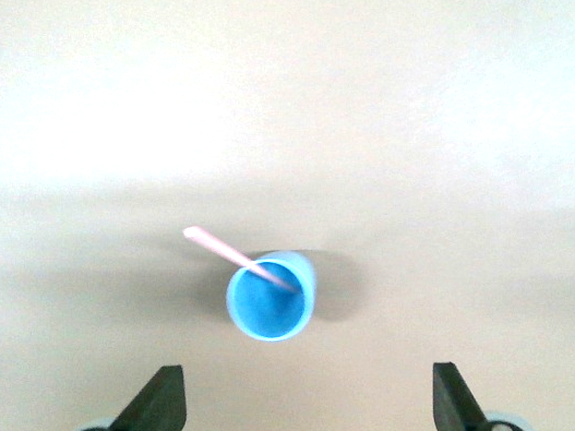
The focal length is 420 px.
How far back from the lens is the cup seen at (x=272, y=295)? ~49.6 cm.
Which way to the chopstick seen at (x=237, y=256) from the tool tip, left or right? Left.
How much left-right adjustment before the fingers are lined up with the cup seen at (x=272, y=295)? 6.3 cm left.
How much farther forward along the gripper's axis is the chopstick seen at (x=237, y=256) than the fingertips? ~21.9 cm.
